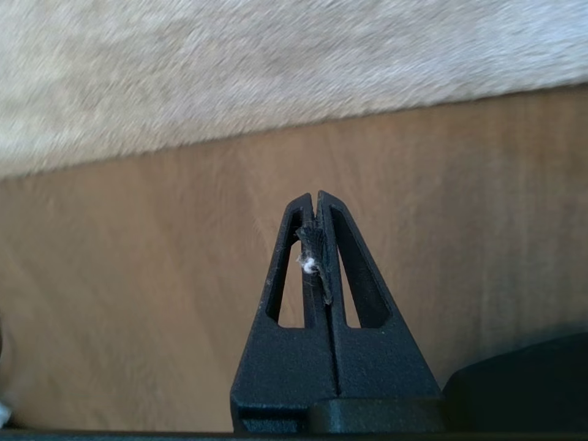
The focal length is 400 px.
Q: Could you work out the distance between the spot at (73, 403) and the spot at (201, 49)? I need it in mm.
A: Roughly 742mm.
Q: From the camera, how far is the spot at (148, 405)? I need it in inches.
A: 28.6in from the camera.
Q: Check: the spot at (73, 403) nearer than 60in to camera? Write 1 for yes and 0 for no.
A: 1
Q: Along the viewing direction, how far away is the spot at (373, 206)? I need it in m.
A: That's 0.449m.
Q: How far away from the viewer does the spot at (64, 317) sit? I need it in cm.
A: Close to 63.3cm.
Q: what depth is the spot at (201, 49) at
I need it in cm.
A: The camera is 37.9cm from the spot at (201, 49).
